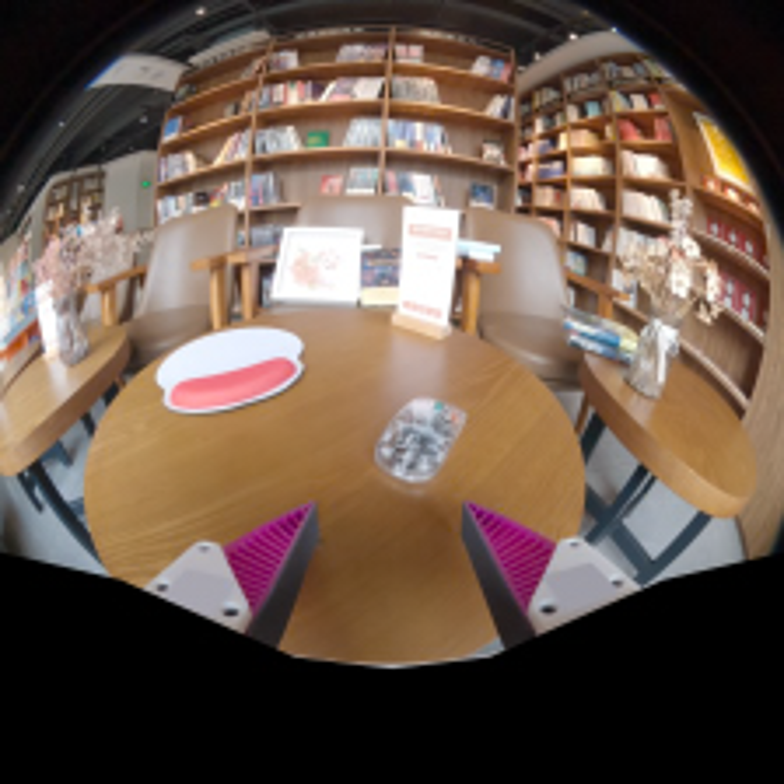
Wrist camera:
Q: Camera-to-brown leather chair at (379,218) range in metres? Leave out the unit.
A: 1.025
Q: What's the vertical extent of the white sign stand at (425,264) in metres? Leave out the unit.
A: 0.203
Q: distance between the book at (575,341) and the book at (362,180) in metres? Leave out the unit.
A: 1.707
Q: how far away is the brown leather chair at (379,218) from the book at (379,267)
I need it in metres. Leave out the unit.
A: 0.228
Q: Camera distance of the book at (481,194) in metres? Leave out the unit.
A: 1.749
